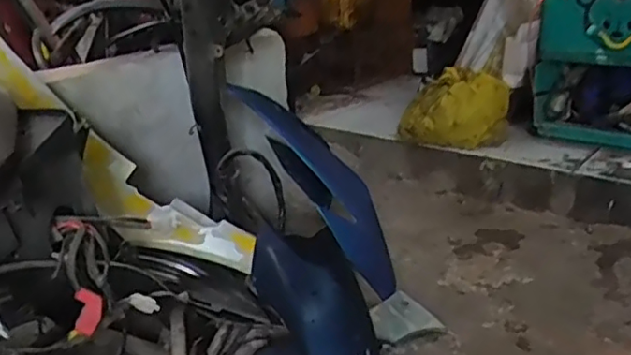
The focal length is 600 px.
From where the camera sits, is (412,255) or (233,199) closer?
(233,199)

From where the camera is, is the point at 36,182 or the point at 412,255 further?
the point at 412,255

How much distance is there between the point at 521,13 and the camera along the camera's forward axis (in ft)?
4.756

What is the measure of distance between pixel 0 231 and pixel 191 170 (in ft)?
1.985

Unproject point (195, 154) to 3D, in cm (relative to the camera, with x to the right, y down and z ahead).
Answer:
(-23.4, -4.6, 116.7)

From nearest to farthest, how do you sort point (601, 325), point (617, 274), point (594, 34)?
point (601, 325) → point (617, 274) → point (594, 34)

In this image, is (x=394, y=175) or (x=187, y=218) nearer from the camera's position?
(x=187, y=218)

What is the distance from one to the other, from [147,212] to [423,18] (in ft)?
5.748

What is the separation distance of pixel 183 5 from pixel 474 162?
0.871m

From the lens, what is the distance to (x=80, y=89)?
1.012 metres

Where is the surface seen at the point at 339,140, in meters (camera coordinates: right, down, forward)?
(0.070, -0.110, 1.759)

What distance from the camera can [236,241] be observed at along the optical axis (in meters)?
0.974

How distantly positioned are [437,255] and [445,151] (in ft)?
1.177

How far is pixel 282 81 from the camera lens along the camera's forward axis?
1.372 m

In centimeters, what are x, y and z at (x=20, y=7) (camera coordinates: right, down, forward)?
(-65.4, -37.7, 132.8)

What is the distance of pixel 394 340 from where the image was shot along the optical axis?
3.384ft

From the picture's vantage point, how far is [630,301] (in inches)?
44.95

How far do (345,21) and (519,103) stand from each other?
0.944m

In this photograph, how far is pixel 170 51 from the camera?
3.717 feet

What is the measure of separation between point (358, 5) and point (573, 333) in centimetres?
156.9

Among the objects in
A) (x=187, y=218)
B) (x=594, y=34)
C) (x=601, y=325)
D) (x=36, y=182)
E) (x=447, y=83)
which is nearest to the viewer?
(x=36, y=182)

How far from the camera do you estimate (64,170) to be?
67.9 centimetres

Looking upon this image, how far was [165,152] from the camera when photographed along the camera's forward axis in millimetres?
1192
